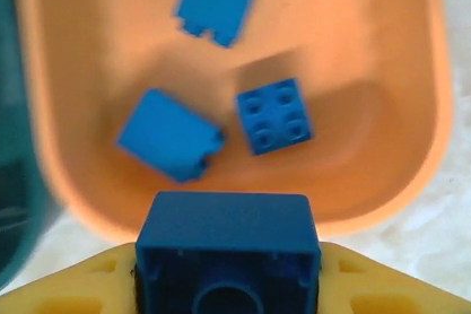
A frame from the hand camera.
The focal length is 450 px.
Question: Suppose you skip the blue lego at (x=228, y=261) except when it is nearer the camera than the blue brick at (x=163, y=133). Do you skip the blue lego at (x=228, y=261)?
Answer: No.

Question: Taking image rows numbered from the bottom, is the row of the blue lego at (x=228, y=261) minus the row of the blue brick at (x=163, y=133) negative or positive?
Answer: Negative.

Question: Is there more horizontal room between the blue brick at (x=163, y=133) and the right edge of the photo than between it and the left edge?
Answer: Yes.

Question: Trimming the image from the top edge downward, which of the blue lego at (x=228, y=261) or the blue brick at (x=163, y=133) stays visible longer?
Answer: The blue lego.

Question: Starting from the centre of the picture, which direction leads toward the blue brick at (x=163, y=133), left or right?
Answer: Left.

